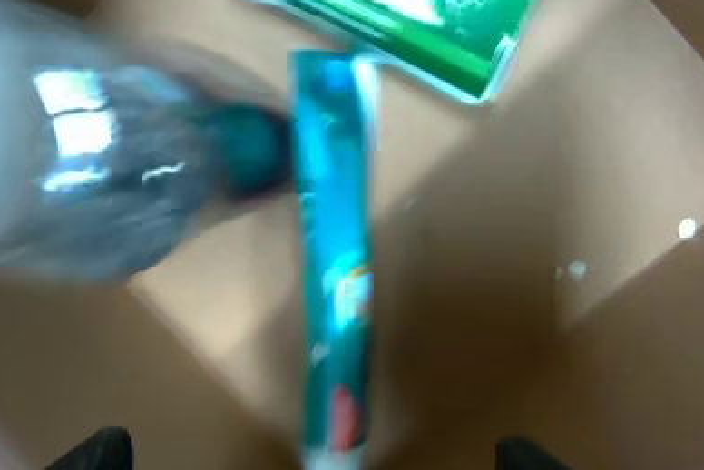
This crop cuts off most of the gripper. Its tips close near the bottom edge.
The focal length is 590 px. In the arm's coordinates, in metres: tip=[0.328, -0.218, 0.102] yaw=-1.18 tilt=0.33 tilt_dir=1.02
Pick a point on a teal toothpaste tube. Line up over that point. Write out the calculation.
Teal toothpaste tube: pixel (334, 264)
Going straight down, the gripper lands at: (371, 307)
Gap right in the image ≈ -0.010 m
Gap up in the image ≈ 0.015 m
Image right, in the arm's axes = (cos(yaw), sin(yaw)) = (cos(-1.18), sin(-1.18)) = (0.381, -0.925)
Image up, in the arm's axes = (-sin(yaw), cos(yaw)) = (0.925, 0.381)
Move = gap right * image right + gap up * image up = -0.010 * (0.381, -0.925) + 0.015 * (0.925, 0.381) = (0.010, 0.015) m
Goal = tip + move = (0.328, -0.218) + (0.010, 0.015) = (0.338, -0.203) m
Length of the move = sqrt(0.010^2 + 0.015^2) = 0.018 m
Lined up already (within 0.02 m)? 0.018 < 0.02, so yes
